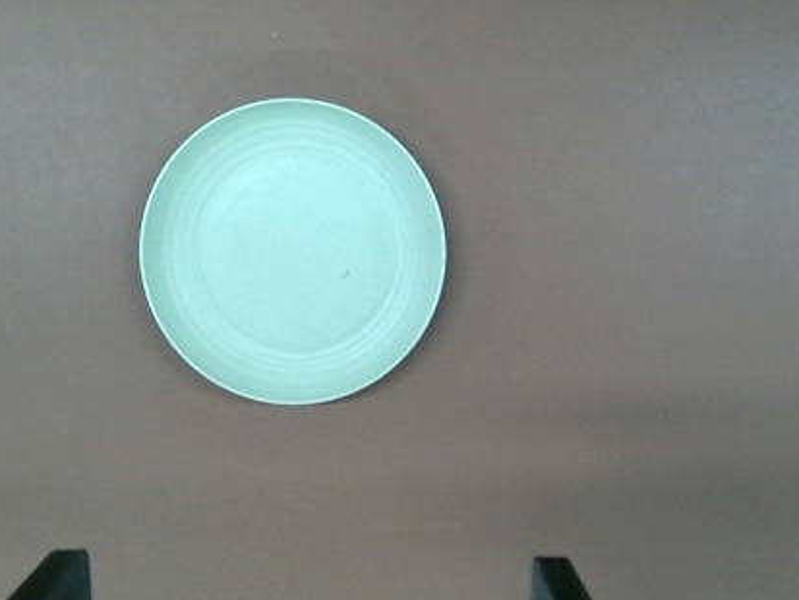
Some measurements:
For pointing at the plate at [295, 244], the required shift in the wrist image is up.
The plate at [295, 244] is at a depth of fifty-seven centimetres.
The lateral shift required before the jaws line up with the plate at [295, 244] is four centimetres left.
